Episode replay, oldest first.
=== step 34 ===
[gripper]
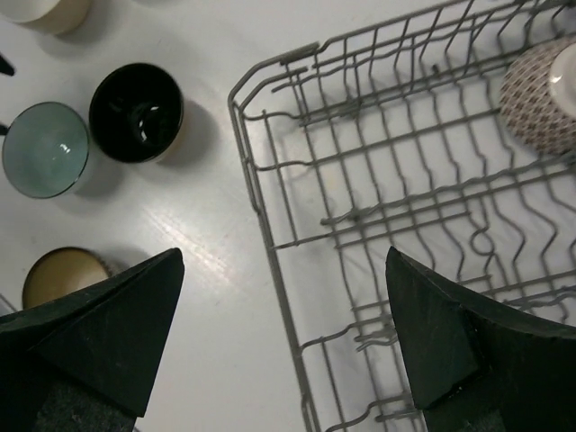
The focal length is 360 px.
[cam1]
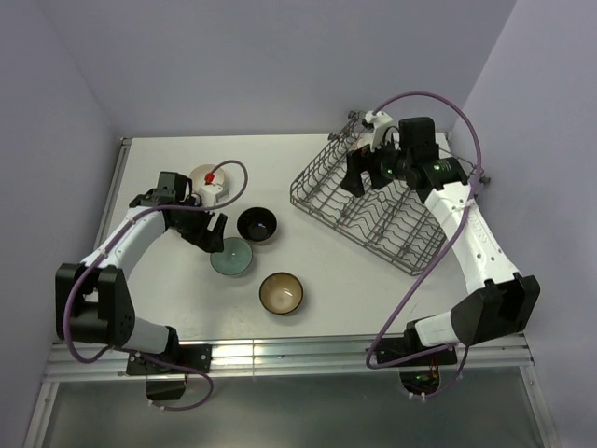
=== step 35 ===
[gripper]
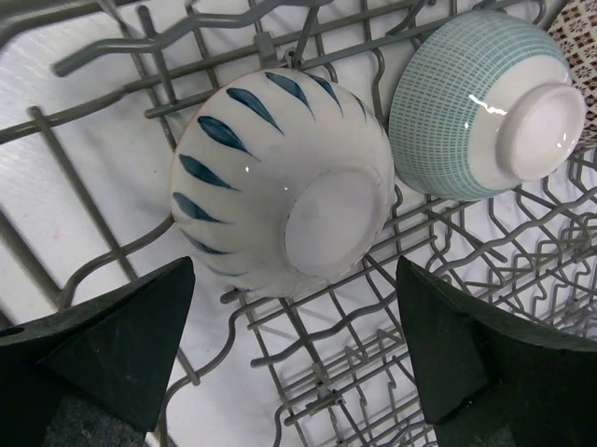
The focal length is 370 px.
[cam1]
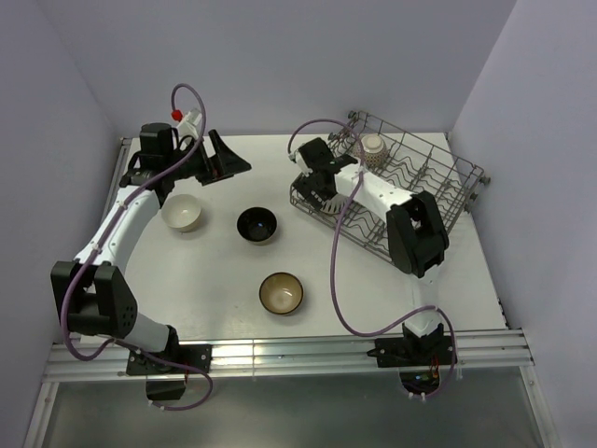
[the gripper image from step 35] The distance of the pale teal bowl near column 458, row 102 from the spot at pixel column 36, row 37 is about seven inches.
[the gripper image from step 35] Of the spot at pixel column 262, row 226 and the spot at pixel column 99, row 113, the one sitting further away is the spot at pixel column 99, row 113.
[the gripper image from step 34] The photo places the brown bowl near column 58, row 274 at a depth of sixteen inches.
